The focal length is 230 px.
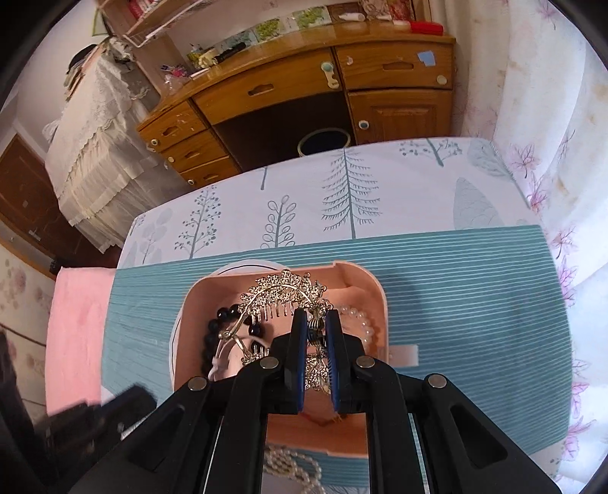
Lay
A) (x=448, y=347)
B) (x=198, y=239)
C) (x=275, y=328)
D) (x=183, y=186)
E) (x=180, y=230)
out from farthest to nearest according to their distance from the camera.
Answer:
(x=183, y=186), (x=180, y=230), (x=198, y=239), (x=275, y=328), (x=448, y=347)

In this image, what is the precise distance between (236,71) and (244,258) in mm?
647

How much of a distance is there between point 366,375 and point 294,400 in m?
0.03

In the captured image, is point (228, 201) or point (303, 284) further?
point (228, 201)

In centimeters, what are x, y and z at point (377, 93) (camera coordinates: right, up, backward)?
(19.3, 50.7, -55.2)

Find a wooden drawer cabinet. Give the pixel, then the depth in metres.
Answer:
[304,87], 0.565 metres

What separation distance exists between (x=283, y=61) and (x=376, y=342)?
0.72 m

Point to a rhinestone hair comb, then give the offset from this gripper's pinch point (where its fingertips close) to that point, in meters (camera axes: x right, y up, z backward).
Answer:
[284,293], offset (-0.018, 0.018, -0.005)

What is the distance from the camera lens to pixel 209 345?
8.09 inches

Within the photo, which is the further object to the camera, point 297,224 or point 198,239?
point 198,239

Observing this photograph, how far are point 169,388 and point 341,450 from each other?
22.0cm

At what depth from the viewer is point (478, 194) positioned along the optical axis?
0.20m

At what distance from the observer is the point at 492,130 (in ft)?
1.15

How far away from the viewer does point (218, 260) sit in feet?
0.86

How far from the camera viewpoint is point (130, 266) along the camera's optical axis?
330 mm

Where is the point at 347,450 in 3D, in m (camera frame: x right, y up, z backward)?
(0.021, -0.118, -0.109)

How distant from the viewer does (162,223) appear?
1.124ft

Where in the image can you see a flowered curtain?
(551, 152)

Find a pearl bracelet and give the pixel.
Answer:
[361, 323]

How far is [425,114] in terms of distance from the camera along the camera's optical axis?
582 millimetres

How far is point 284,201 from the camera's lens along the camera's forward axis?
27.1 centimetres
